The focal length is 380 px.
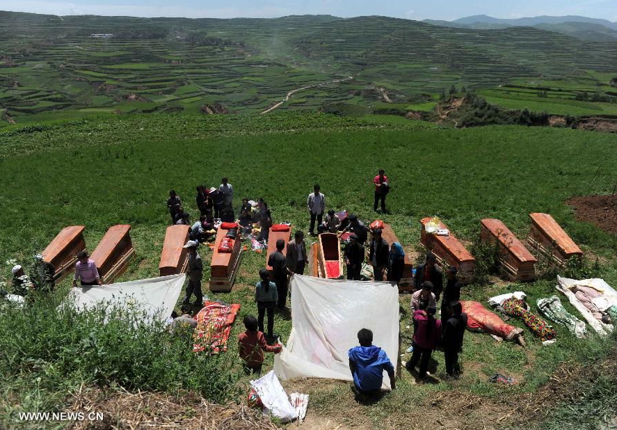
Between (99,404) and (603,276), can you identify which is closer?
(99,404)

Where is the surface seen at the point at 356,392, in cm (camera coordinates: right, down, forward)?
(69, 255, 553)

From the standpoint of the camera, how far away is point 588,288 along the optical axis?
8727 millimetres

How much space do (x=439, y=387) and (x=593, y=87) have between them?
8270 centimetres

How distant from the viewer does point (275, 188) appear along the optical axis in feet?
54.6

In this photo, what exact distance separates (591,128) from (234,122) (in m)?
33.8

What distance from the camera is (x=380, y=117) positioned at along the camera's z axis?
40.4m

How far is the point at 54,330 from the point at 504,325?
769cm

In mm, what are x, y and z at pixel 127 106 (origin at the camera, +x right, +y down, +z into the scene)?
(-27424, -16412, 58515)

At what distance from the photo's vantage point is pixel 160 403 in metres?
4.40

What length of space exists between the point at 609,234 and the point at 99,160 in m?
22.7

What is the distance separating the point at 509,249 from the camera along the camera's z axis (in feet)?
32.0

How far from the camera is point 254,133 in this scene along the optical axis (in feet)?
92.0

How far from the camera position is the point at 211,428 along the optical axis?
423 centimetres

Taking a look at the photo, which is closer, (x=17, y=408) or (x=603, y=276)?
(x=17, y=408)

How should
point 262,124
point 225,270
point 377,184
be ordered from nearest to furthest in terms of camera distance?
point 225,270 < point 377,184 < point 262,124

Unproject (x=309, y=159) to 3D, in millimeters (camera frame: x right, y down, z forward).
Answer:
(77, -2997, 20846)

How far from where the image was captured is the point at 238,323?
324 inches

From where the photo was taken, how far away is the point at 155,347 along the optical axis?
199 inches

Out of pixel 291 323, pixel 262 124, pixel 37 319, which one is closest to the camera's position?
pixel 37 319

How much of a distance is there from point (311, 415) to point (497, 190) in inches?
557

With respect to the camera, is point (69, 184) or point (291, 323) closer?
point (291, 323)

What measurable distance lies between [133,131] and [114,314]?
2538 cm
